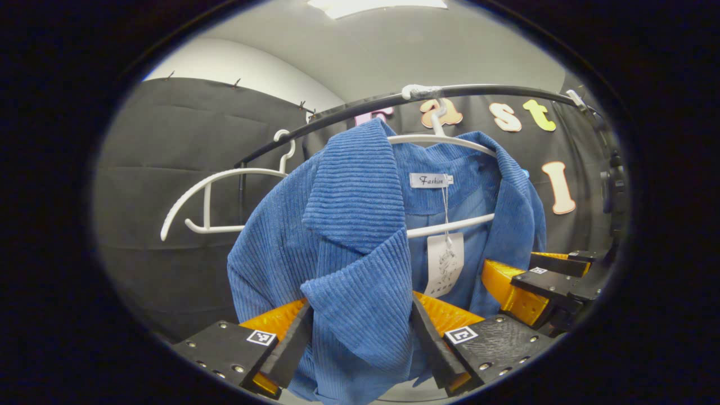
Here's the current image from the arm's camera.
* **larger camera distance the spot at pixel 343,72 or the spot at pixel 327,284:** The spot at pixel 343,72
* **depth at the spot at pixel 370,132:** 13 cm
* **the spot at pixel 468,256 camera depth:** 18 cm
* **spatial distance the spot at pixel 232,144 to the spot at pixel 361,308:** 110 cm
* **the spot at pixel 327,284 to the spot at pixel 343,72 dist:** 285 cm
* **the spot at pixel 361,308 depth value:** 8 cm
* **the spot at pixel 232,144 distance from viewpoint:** 78 cm
